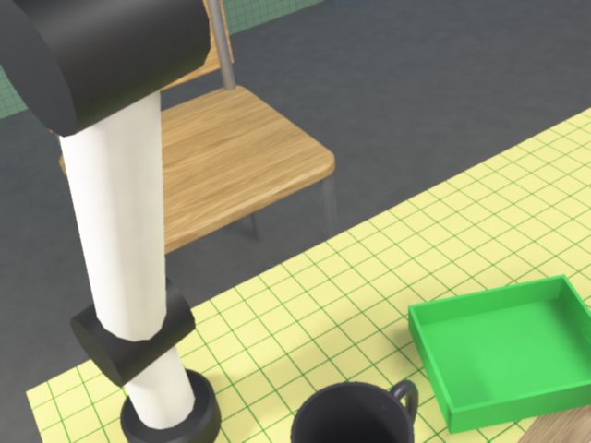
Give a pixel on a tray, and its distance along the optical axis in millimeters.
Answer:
(505, 352), 566 millimeters

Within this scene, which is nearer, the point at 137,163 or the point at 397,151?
the point at 137,163

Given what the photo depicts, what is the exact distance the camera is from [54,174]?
7.052 ft

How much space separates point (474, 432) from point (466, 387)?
1.58 inches

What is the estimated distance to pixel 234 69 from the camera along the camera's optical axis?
2.581 metres

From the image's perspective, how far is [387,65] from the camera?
2.462 metres

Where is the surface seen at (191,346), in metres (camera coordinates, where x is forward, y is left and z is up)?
(0.616, 0.098, -0.117)

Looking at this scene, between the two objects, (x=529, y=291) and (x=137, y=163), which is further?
(x=529, y=291)

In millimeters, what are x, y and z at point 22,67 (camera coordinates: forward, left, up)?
(248, 103, 58)

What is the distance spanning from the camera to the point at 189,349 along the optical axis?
0.614m

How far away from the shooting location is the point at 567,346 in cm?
56.3

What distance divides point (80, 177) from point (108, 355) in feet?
0.542

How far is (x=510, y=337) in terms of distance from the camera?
0.577m

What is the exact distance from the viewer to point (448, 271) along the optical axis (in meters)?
0.651

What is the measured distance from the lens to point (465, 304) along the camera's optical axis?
23.22 inches

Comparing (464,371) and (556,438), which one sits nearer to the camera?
(556,438)

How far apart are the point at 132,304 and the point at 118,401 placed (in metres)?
0.220

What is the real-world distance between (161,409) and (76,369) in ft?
0.510
